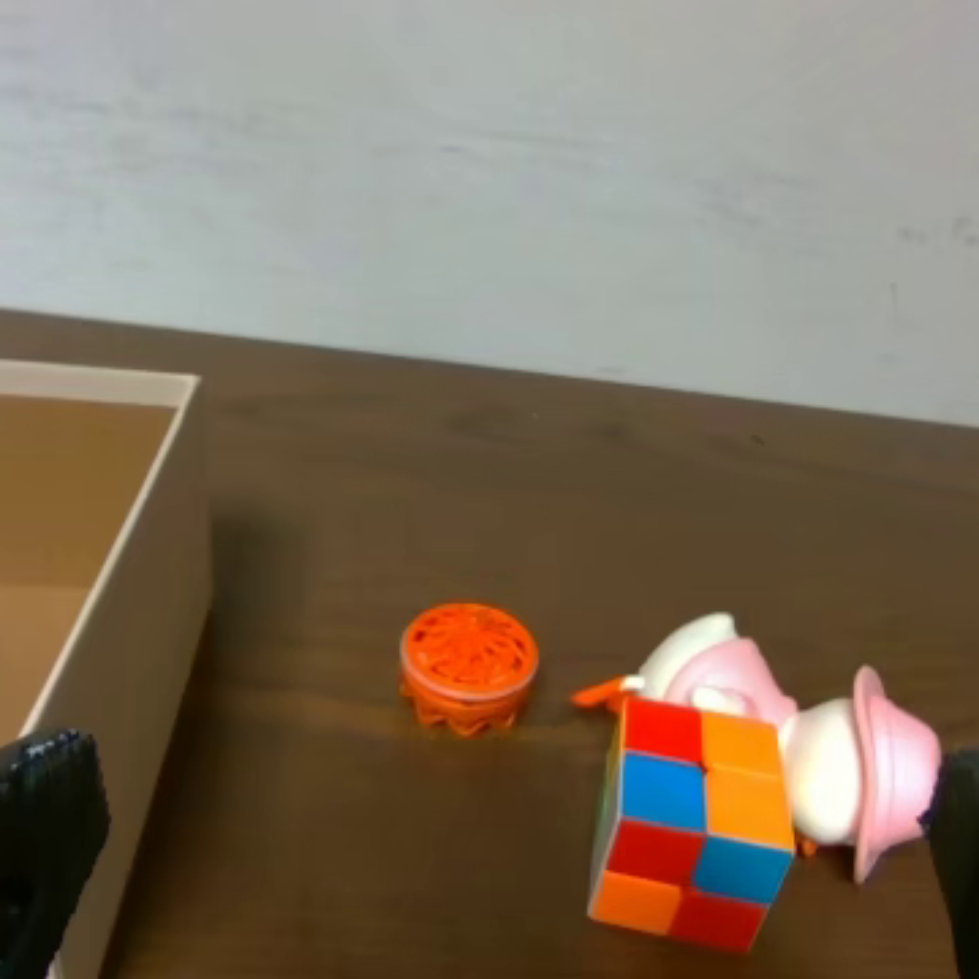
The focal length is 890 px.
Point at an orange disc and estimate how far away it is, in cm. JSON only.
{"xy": [471, 654], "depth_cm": 33.1}
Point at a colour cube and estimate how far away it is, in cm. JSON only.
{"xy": [694, 833], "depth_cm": 24.1}
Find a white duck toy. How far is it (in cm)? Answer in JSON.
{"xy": [857, 746], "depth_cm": 28.3}
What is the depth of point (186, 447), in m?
0.298
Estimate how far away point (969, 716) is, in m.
0.371
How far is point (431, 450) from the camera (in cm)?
50.5
